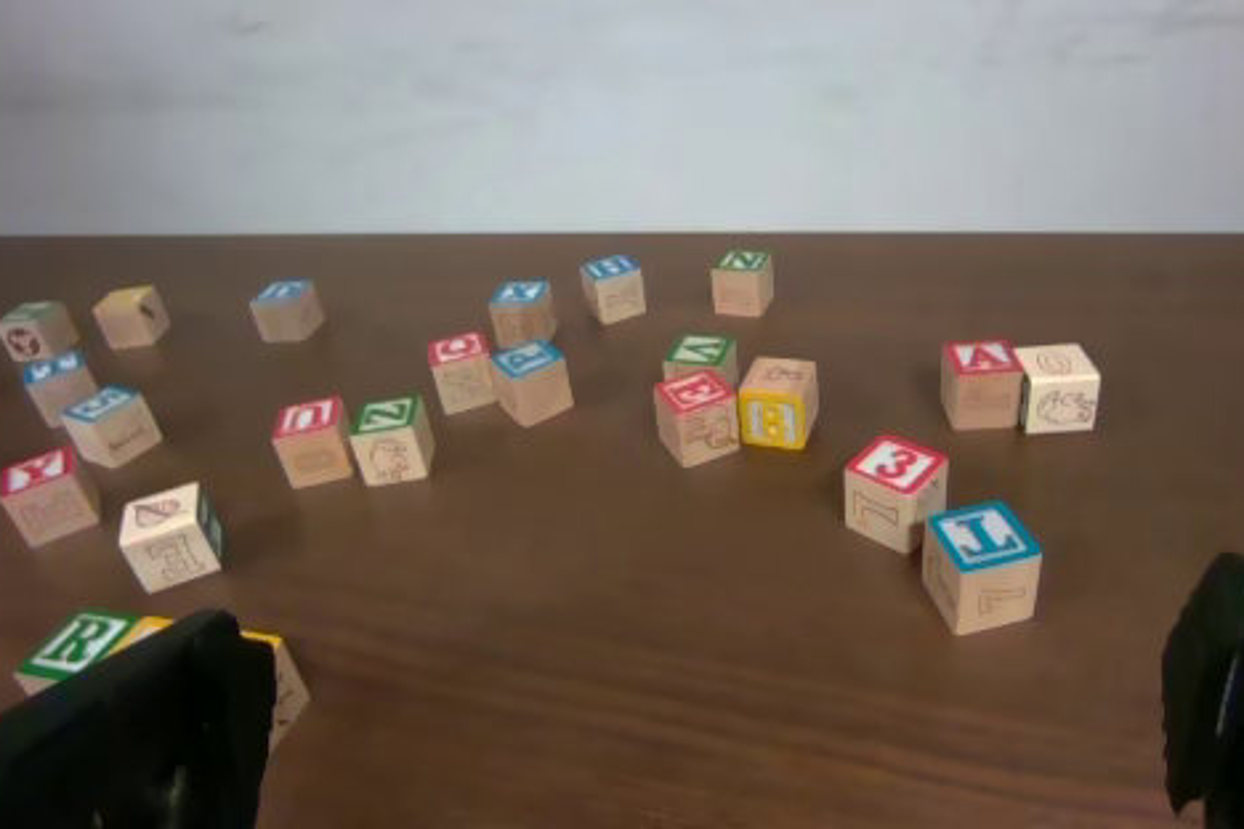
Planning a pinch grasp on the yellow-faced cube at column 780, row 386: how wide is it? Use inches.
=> 1.4 inches
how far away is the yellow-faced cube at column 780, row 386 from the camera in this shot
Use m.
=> 0.399 meters
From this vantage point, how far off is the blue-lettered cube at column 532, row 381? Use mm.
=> 441 millimeters
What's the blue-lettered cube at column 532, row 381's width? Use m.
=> 0.036 meters
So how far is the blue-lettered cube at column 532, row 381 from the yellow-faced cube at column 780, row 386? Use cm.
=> 12.8 centimeters
